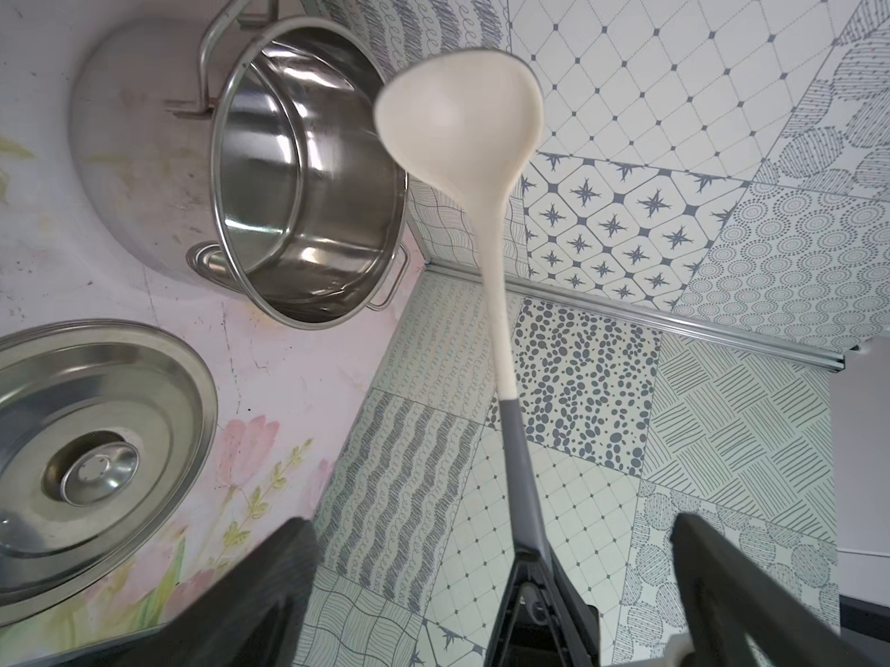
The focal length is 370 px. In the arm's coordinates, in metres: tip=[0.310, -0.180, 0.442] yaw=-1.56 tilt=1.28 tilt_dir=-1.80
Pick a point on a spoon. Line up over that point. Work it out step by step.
Spoon: pixel (461, 109)
Where the gripper would land: left of the image
Gap right in the image ≈ 0.137 m
Gap up in the image ≈ 0.061 m
Image right, in the arm's axes = (cos(yaw), sin(yaw)) = (cos(-1.56), sin(-1.56)) = (0.011, -1.000)
Image up, in the arm's axes = (-sin(yaw), cos(yaw)) = (1.000, 0.011)
Move = gap right * image right + gap up * image up = 0.137 * (0.011, -1.000) + 0.061 * (1.000, 0.011) = (0.063, -0.136) m
Goal = tip + move = (0.310, -0.180) + (0.063, -0.136) = (0.373, -0.316) m
Distance to move = sqrt(0.063^2 + (-0.136)^2) = 0.150 m
Lined up to begin with (within 0.02 m)? 0.150 >= 0.02, so no
